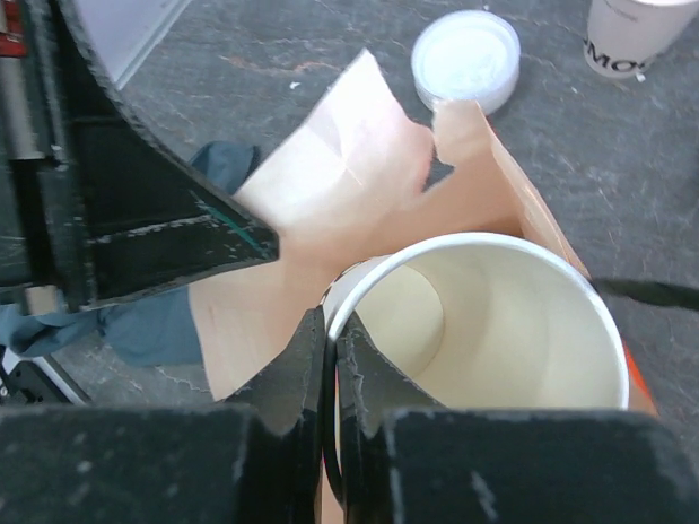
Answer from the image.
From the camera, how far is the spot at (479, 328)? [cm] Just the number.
18
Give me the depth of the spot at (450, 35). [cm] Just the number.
44
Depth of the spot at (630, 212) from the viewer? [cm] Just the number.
41
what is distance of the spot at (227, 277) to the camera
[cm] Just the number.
22
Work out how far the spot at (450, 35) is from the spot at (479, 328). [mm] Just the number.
344
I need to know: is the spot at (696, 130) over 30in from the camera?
no
